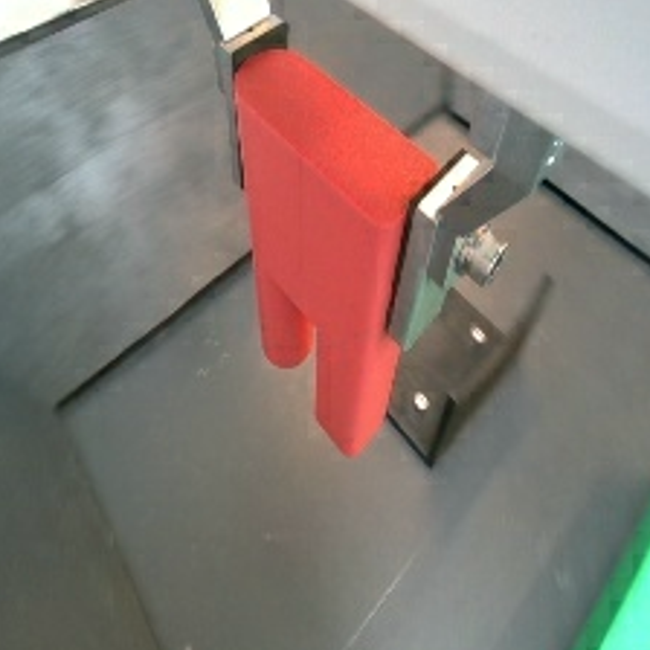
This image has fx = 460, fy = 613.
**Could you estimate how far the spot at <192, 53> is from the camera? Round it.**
approx. 0.42 m

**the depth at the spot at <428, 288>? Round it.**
approx. 0.12 m

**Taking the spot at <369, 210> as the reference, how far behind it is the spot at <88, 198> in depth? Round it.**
approx. 0.26 m

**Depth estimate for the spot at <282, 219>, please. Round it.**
approx. 0.14 m

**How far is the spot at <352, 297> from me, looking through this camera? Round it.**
approx. 0.13 m

